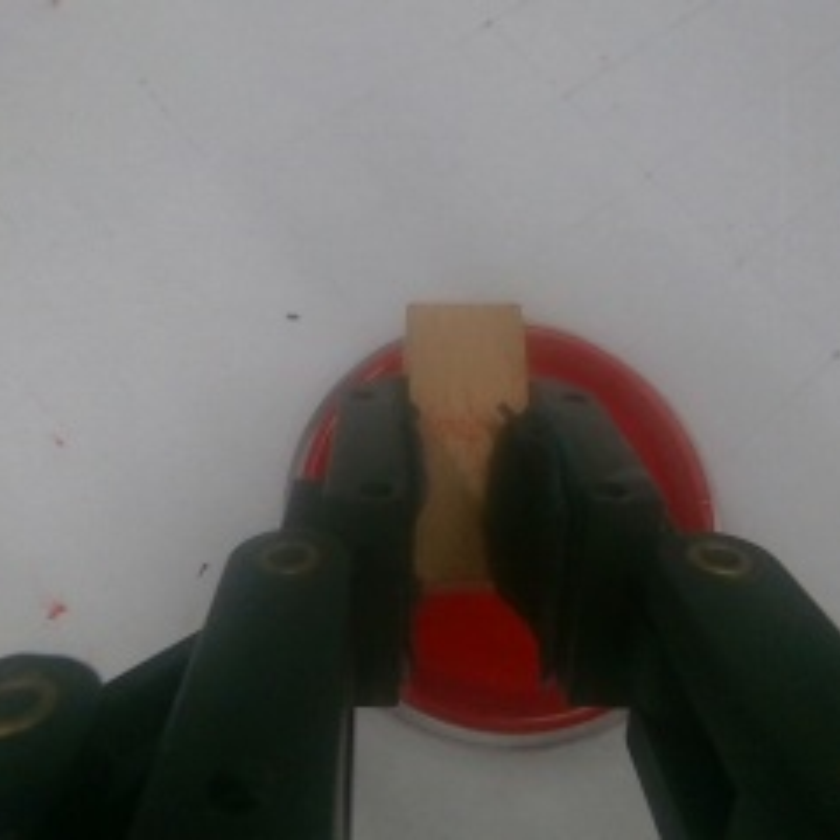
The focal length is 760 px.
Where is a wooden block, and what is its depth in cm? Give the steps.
Pixel: (467, 341)
Edges: (465, 306), (465, 579)
Apparent size = 579 − 306 = 273 px
Physical size ≈ 3.6 cm
Depth = focal length × physical size / apparent size = 760 × 3.6 / 273 = 10.0 cm
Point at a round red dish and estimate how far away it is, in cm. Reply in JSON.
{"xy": [477, 691], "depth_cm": 12.7}
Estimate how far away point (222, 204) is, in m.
0.176
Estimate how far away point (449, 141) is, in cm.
18.4
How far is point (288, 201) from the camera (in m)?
0.176
